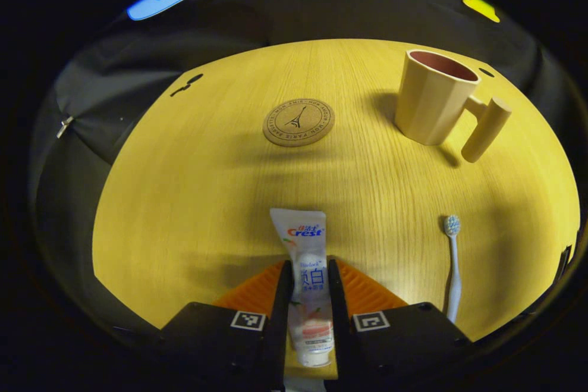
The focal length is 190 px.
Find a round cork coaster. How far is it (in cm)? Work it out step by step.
Pixel: (297, 124)
Endpoints: (263, 131), (333, 113)
Apparent size = √((333 - 263)² + (131 - 113)²) = 72 px
Actual size ≈ 9.5 cm
Depth = focal length × actual size / apparent size = 190 × 9.5 / 72 = 25.1 cm
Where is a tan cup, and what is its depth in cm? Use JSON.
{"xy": [440, 81], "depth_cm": 11.4}
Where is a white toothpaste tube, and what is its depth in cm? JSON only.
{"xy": [308, 260], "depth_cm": 12.5}
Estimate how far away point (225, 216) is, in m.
0.19
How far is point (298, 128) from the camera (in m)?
0.23
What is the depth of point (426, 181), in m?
0.18
